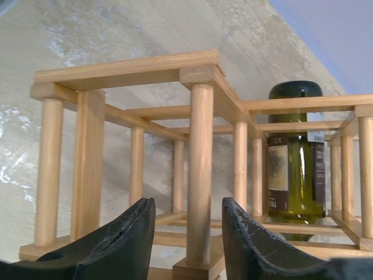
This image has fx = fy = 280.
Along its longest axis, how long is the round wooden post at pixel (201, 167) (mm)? Around 95 millimeters long.
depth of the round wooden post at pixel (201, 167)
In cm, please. The round wooden post at pixel (201, 167) sits about 14.4 centimeters away.
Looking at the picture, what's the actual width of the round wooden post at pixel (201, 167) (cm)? Maybe 1.2 centimeters.
